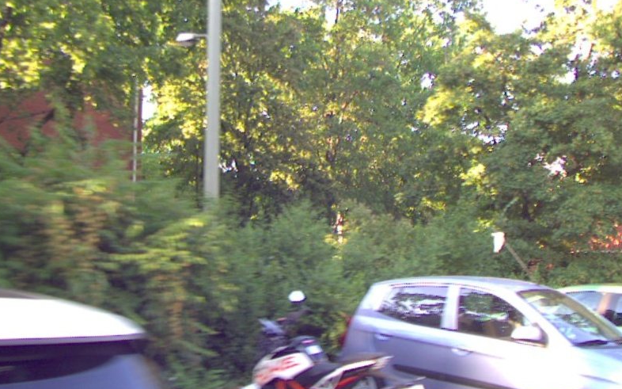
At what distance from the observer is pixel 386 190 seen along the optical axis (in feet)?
117

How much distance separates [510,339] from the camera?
729 centimetres

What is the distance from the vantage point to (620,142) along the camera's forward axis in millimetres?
15433

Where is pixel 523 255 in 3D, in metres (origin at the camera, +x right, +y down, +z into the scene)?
(3.95, 1.16, 15.54)

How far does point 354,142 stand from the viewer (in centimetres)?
3148

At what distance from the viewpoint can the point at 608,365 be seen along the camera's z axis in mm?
6717

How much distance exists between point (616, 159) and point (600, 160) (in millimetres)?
449

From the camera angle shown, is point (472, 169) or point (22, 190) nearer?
point (22, 190)

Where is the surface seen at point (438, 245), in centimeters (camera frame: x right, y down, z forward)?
(200, 81, 1296)

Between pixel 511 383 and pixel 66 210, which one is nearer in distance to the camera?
pixel 66 210

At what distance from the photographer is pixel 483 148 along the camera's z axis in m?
18.4

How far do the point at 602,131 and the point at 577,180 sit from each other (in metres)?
0.99

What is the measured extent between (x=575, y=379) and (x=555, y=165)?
988cm

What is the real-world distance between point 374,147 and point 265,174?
4909 millimetres

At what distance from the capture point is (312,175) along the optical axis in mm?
28882

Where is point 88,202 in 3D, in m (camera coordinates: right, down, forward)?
(-1.85, 0.06, 6.39)

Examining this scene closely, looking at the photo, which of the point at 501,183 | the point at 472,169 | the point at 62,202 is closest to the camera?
the point at 62,202

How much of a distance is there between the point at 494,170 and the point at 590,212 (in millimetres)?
3239

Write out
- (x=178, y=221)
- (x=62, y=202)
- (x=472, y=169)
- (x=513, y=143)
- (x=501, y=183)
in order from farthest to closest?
1. (x=472, y=169)
2. (x=501, y=183)
3. (x=513, y=143)
4. (x=178, y=221)
5. (x=62, y=202)

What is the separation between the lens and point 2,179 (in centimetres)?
595

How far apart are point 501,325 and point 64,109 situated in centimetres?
485

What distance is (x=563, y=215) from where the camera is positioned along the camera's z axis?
1508 cm

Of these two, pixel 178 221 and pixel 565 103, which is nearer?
pixel 178 221
